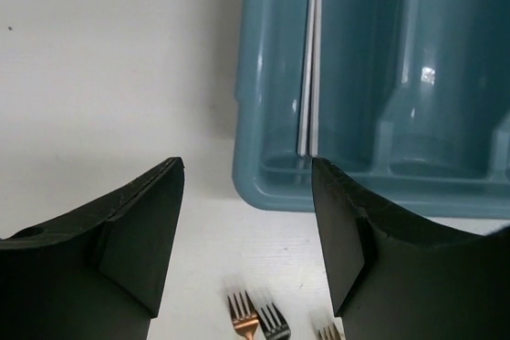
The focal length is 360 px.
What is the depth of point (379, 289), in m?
0.064
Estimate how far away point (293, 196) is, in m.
0.271
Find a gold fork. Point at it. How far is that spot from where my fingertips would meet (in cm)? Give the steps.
Where the fingertips would meet: at (245, 165), depth ~ 14.9 cm
Gold fork: at (243, 313), depth ~ 36.7 cm
Forward = object depth - fingertip depth = 36.7 - 14.9 = 21.8 cm
Right of the fingertips ~ -1.1 cm
Down from the fingertips ~ 17.7 cm
Total distance = sqrt(forward**2 + right**2 + down**2) = sqrt(21.8**2 + (-1.1)**2 + 17.7**2) = 28.1 cm
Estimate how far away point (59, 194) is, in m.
0.337
